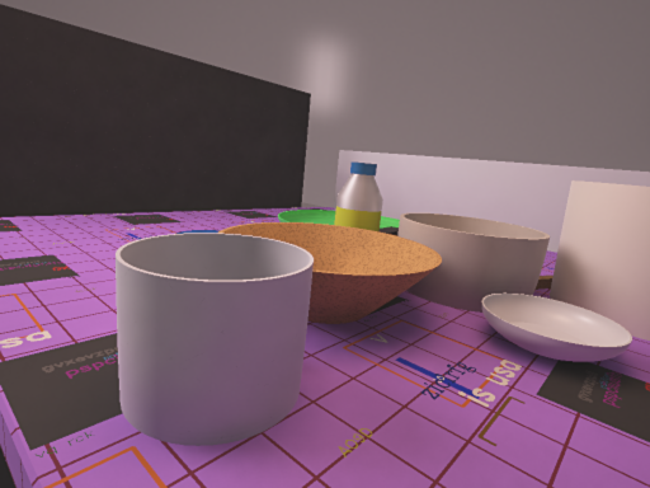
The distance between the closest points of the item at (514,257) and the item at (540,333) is 1.3 centimeters.
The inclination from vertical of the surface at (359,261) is 44°.
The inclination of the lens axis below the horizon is 12°.
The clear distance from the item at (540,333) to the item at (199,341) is 15.3 centimeters.
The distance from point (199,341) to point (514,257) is 29.9 centimeters.
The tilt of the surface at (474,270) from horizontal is 87°.
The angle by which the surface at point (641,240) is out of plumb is 2°.
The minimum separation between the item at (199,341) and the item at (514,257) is 18.6 centimeters.
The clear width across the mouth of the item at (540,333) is 9.8 centimeters.
